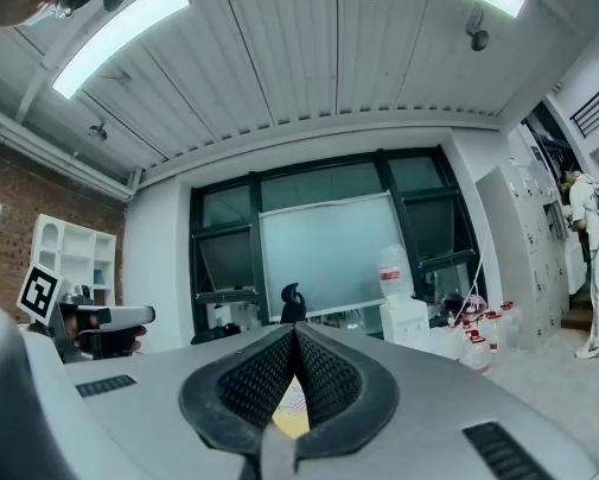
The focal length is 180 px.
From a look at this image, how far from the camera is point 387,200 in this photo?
6.505 feet

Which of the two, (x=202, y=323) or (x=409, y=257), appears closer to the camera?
(x=409, y=257)

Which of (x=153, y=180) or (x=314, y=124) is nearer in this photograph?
(x=314, y=124)

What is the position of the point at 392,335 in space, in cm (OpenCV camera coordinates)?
(69.2, 72.1, 118.0)

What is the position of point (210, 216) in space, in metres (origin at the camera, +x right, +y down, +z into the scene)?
(-1.236, -0.317, 2.343)

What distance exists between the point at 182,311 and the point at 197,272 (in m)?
0.520

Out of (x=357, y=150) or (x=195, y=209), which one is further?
(x=195, y=209)

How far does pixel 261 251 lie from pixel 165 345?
158.9 centimetres

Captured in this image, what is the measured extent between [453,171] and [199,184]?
3366 millimetres

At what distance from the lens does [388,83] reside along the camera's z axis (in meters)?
1.355

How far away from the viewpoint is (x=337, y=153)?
6.823ft

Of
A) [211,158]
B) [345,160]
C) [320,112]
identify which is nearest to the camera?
[320,112]

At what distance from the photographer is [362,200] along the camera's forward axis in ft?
6.639

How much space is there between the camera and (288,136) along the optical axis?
5.976 ft

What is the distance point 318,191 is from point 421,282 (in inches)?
62.00

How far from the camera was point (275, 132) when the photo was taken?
72.32 inches

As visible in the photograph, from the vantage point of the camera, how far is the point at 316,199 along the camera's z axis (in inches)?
85.66

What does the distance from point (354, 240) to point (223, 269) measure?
5.353 feet

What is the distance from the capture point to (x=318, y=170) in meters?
2.229

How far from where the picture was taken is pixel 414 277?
5.525ft

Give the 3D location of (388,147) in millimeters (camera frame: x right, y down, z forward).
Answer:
(1144, -1177, 2018)

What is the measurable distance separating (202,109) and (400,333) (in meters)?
2.656

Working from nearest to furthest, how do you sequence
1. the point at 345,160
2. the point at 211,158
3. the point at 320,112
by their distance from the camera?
the point at 320,112 → the point at 211,158 → the point at 345,160
